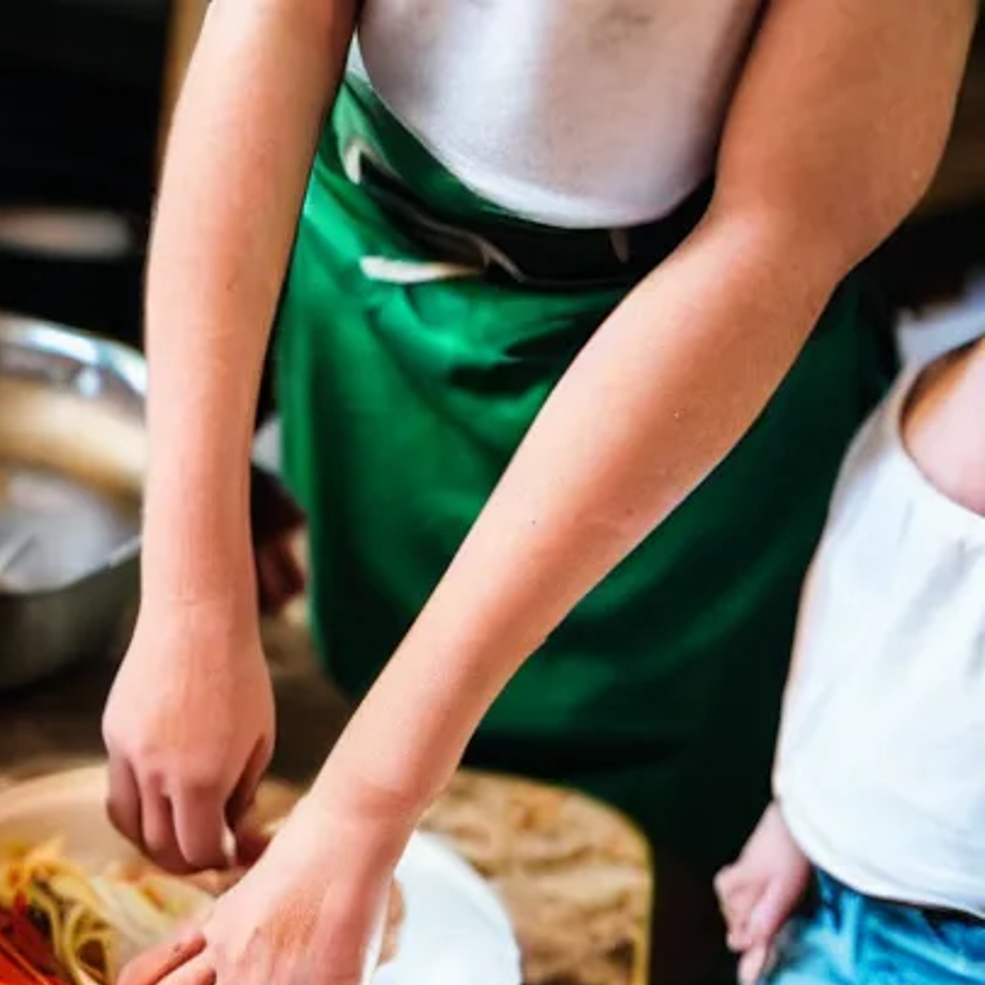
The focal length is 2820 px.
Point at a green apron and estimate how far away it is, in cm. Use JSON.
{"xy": [443, 443], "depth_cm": 134.1}
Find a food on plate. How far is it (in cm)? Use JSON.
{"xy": [64, 964], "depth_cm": 119.9}
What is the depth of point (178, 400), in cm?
116.5
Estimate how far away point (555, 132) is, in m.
1.137
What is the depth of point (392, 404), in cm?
134.7
